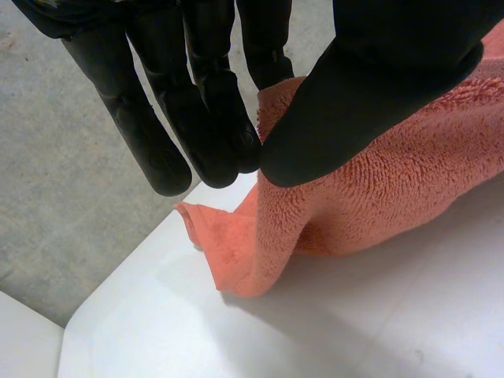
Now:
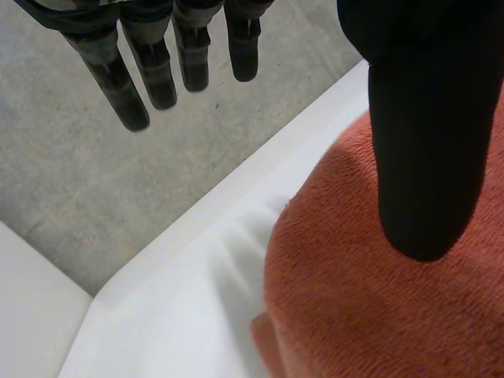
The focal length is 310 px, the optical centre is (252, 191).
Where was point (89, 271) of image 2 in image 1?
[57, 306]
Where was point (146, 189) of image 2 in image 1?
[102, 232]
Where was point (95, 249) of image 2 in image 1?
[61, 287]
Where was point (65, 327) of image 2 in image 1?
[50, 353]
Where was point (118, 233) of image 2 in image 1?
[81, 271]
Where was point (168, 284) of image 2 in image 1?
[136, 306]
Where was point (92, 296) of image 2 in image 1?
[63, 327]
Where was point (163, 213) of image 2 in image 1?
[118, 249]
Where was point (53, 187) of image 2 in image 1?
[20, 240]
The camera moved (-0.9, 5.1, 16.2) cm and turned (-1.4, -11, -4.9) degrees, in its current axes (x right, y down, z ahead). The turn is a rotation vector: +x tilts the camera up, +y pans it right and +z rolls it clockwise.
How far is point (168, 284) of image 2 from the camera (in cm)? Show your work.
In image 1: (136, 306)
Lens distortion: small
Corrected for the turn = (136, 306) rotated by (1.4, 11, 4.9) degrees = (192, 284)
Parallax in x = 192 - 168 = 24 px
Pixels from centre = 192 - 252 = -60 px
Depth = (focal length * move right - pixels from centre * move ahead) / parallax = (310 * (-0.9) - (-60) * 16.2) / 24 = (-279 - (-972)) / 24 = 693 / 24 = 28.9 cm
